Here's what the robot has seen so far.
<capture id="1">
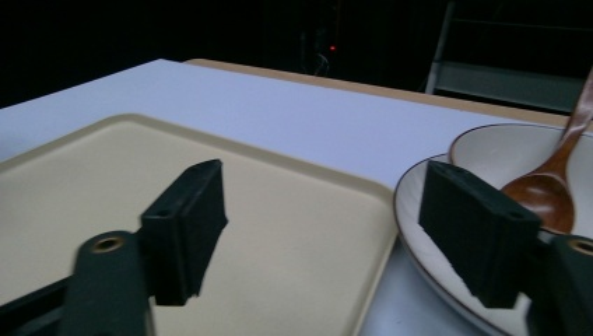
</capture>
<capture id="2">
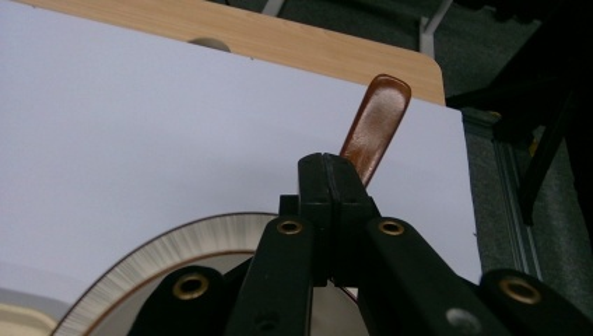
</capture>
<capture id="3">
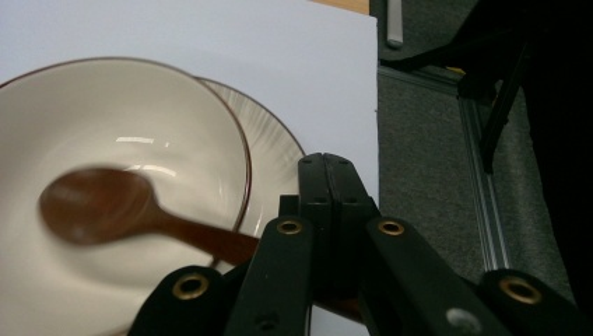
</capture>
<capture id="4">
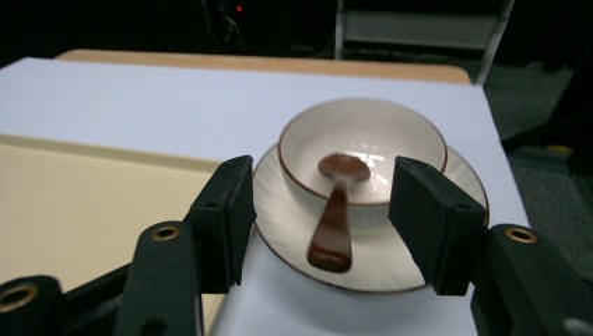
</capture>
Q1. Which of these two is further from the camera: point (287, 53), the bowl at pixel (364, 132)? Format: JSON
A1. {"value": "point (287, 53)"}

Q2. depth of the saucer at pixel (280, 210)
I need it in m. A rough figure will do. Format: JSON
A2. {"value_m": 0.24}

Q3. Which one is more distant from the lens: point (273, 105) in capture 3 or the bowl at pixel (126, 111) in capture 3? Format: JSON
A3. {"value": "point (273, 105) in capture 3"}

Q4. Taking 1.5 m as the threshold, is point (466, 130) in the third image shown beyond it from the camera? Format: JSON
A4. {"value": false}

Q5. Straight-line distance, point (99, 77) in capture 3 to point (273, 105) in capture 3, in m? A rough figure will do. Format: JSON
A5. {"value_m": 0.12}

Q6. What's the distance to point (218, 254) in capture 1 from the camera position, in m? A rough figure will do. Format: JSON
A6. {"value_m": 0.22}

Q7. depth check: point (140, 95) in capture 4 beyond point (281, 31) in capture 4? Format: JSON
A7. {"value": false}

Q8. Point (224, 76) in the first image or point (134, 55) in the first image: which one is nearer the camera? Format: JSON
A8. {"value": "point (224, 76) in the first image"}

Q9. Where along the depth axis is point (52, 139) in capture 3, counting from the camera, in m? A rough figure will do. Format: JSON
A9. {"value_m": 0.14}

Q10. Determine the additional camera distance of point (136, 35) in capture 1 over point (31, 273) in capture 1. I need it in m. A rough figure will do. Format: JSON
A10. {"value_m": 0.84}

